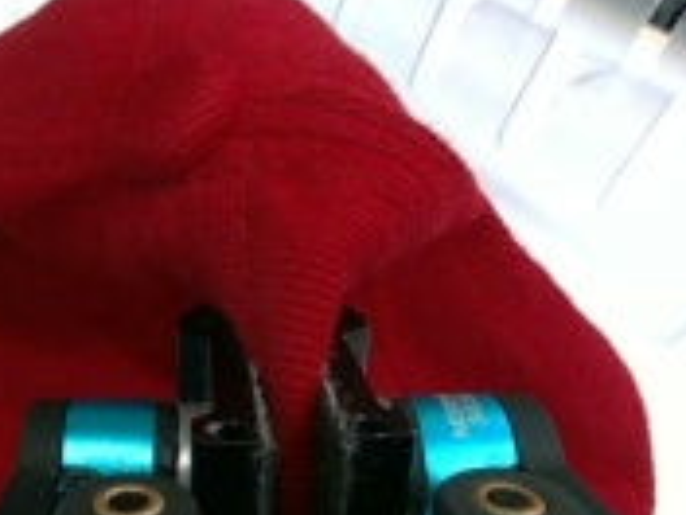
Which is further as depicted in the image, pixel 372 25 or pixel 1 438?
pixel 372 25

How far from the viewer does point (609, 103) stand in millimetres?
265

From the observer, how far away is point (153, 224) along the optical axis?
12.4 cm

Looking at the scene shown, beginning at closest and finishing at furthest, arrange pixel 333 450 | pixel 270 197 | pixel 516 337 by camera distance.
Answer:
pixel 333 450
pixel 270 197
pixel 516 337

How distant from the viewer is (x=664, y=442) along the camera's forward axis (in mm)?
248

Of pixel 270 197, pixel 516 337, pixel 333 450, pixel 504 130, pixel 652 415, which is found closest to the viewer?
pixel 333 450

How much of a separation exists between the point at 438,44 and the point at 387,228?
197 mm

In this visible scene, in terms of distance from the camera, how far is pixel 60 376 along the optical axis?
0.507ft

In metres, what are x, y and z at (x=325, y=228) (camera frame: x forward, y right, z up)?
(0.104, -0.003, 0.003)

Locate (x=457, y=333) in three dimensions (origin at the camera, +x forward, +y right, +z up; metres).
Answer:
(0.130, 0.016, -0.011)

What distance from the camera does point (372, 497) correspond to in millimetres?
82

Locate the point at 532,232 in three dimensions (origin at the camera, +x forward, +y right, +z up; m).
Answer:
(0.298, 0.060, 0.007)

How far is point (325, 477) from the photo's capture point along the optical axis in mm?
86

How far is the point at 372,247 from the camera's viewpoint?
0.11 metres

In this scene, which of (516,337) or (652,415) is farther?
(652,415)

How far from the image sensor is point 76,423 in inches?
3.19

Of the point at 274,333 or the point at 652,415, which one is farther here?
the point at 652,415

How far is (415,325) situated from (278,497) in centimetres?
4.9

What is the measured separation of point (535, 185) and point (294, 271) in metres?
0.20

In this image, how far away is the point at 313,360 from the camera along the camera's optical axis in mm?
94

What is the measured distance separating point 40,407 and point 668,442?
0.21m

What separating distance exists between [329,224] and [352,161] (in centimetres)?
1.6
